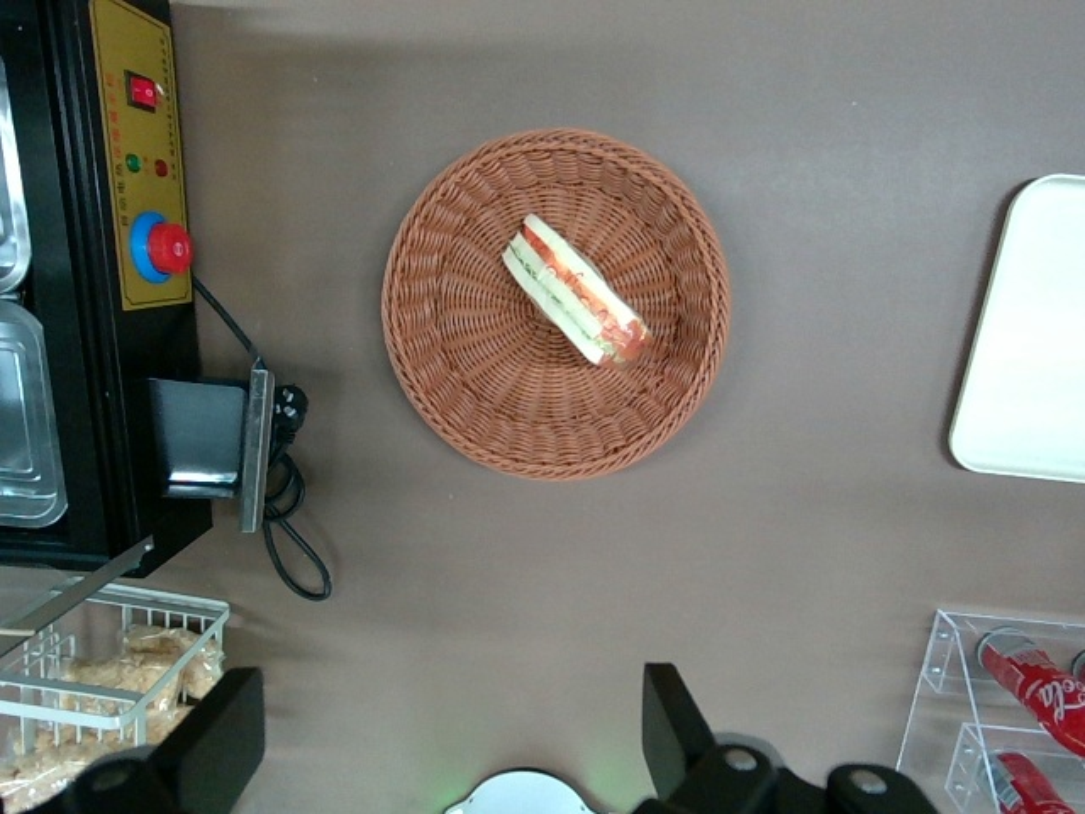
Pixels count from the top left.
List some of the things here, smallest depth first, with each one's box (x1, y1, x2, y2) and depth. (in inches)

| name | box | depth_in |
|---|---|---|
| black machine | [0, 0, 212, 573] | 19.3 |
| packaged bread | [502, 214, 651, 366] | 20.3 |
| red emergency stop button | [147, 222, 193, 275] | 21.2 |
| white wire basket | [0, 585, 229, 755] | 21.5 |
| clear plastic container | [0, 300, 66, 527] | 22.1 |
| red soda can | [976, 627, 1085, 756] | 22.6 |
| white tray | [949, 175, 1085, 482] | 23.8 |
| round wicker basket | [381, 129, 729, 480] | 23.9 |
| packaged bread | [56, 653, 180, 716] | 25.4 |
| packaged bread | [34, 704, 193, 753] | 26.2 |
| packaged bread | [124, 626, 224, 700] | 26.6 |
| clear plastic container | [897, 610, 1085, 814] | 27.1 |

